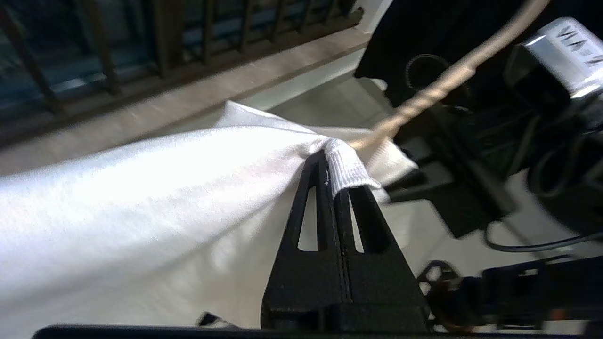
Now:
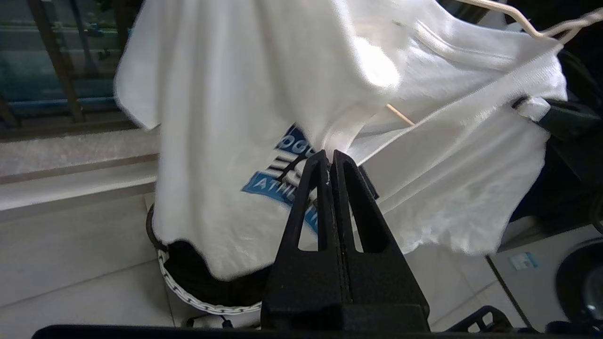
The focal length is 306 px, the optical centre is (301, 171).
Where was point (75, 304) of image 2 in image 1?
out of view
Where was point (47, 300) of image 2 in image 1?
out of view
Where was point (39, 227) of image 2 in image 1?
out of view
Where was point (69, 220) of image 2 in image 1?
out of view
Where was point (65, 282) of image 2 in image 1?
out of view
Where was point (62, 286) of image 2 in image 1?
out of view
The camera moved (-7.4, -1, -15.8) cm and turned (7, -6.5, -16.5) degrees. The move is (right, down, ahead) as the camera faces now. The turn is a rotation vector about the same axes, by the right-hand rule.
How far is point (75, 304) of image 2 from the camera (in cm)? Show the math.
Match in image 1: out of view, so can't triangulate
Estimated depth ≈ 88.7 cm
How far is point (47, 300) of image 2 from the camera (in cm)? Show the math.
Match in image 1: out of view, so can't triangulate
Estimated depth ≈ 87.2 cm
